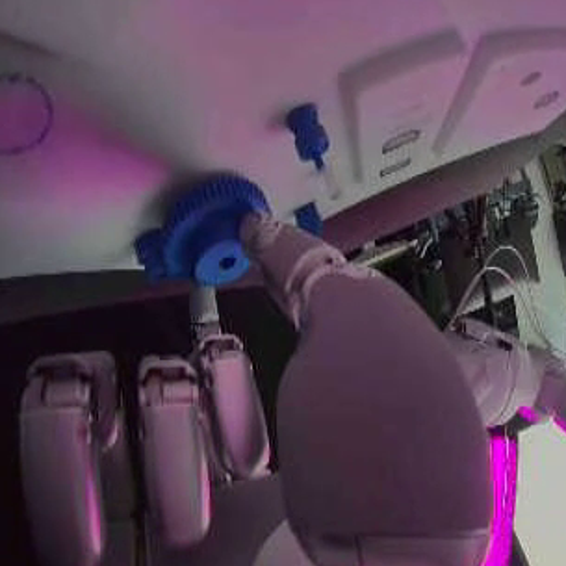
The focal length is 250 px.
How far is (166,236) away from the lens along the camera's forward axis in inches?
4.75

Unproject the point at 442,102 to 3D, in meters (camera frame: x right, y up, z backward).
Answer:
(0.083, 0.079, -0.107)

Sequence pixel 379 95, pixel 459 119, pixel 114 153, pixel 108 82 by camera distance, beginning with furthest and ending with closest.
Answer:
pixel 459 119 → pixel 379 95 → pixel 114 153 → pixel 108 82

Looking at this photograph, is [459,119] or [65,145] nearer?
[65,145]

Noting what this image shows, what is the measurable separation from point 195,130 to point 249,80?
25 millimetres

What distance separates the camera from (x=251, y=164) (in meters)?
0.12

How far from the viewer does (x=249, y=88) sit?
0.08 metres

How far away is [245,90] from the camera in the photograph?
0.08m

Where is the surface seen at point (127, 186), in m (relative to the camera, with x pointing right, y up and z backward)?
(-0.063, 0.034, -0.090)

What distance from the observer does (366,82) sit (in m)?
0.09

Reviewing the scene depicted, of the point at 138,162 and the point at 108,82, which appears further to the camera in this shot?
the point at 138,162

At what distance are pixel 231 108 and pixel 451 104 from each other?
0.12m

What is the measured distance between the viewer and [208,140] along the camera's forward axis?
9.2 centimetres

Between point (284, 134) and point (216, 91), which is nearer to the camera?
point (216, 91)

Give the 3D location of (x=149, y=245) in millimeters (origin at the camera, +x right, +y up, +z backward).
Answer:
(-75, 19, -131)

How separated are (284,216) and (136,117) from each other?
0.15 metres

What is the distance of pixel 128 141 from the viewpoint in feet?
0.23

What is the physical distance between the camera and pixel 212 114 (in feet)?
0.26

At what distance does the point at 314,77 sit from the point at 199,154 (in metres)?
0.05

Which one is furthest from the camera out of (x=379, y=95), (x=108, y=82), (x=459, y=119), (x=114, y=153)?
(x=459, y=119)

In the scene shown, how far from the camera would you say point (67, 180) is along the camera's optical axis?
67 mm

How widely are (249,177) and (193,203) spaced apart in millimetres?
34

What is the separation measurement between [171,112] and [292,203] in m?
0.12
